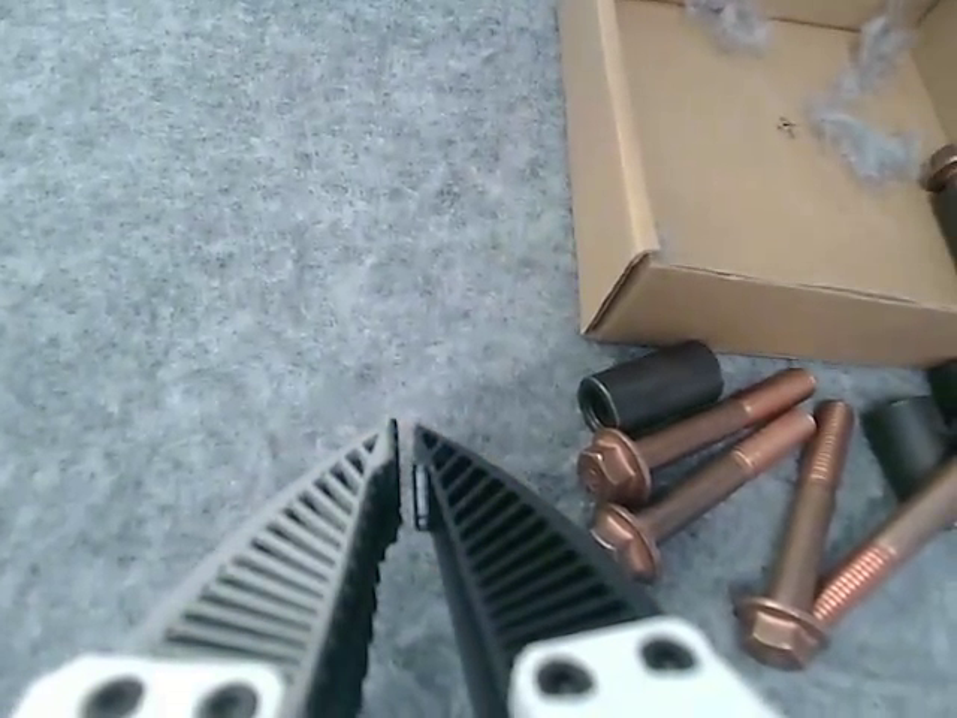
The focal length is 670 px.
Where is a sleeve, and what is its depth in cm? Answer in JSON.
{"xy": [651, 386], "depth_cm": 17.1}
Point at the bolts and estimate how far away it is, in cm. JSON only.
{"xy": [718, 485], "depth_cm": 16.9}
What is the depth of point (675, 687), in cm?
7.4
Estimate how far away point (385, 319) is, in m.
0.183
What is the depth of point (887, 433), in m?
0.190
